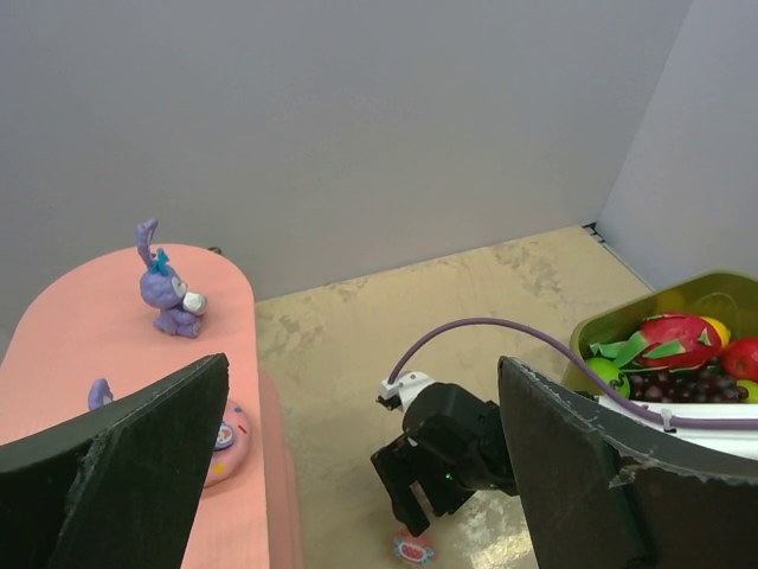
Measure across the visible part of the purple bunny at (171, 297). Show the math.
Physical size: about 8.3 cm
Opposite edges: (136, 243), (196, 337)
Apparent size = sqrt((196 - 136)^2 + (337 - 243)^2) = 112 px
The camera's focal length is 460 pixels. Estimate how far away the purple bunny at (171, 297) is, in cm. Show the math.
Distance from the camera = focal length * physical size / apparent size = 460 * 8.3 / 112 = 34.1 cm
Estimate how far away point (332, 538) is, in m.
0.590
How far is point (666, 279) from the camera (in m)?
0.952
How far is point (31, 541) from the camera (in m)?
0.065
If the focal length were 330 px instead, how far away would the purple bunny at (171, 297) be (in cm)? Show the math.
Distance from the camera = focal length * physical size / apparent size = 330 * 8.3 / 112 = 24.5 cm
